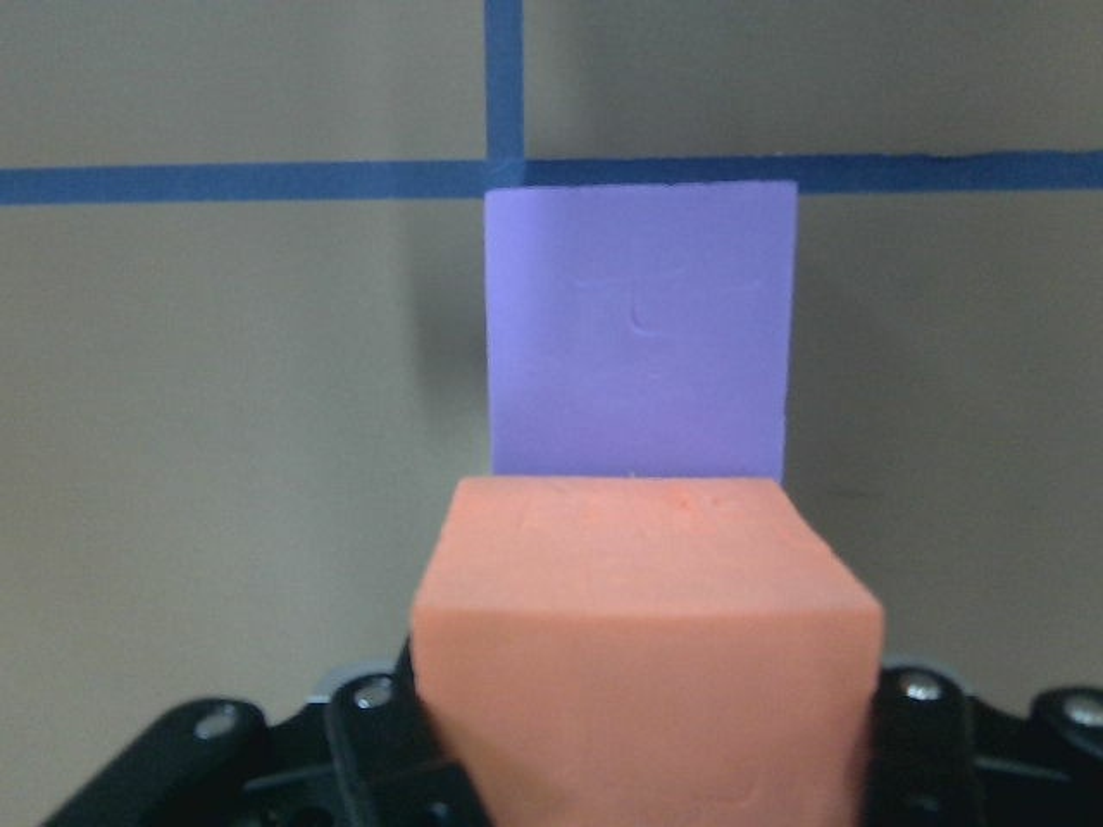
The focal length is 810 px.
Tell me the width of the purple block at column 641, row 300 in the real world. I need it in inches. about 2.2 in
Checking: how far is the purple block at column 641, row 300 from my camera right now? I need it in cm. about 14.8 cm
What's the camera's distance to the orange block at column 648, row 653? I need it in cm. about 10.7 cm
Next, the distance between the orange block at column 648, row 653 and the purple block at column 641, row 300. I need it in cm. about 6.6 cm
